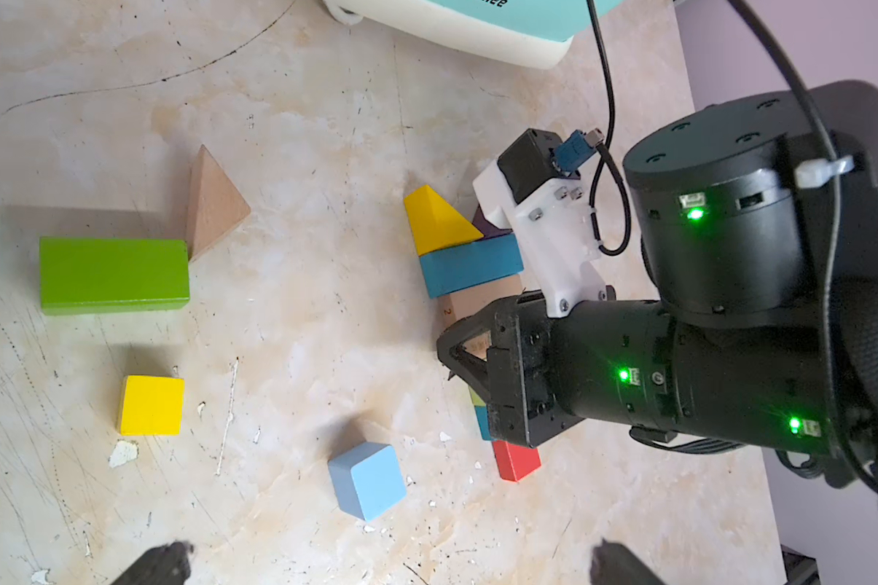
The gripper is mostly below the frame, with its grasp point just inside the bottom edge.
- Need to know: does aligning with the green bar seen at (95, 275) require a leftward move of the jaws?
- yes
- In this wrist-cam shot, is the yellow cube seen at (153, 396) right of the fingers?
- no
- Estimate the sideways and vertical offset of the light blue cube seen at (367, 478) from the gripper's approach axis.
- left: 0.7 cm, down: 11.7 cm
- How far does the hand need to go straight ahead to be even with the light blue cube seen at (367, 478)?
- 13.7 cm
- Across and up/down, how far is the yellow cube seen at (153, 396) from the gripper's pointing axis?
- left: 10.4 cm, down: 5.1 cm
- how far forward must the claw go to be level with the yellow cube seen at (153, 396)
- 11.9 cm
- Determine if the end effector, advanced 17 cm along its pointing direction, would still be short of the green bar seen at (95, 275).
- no
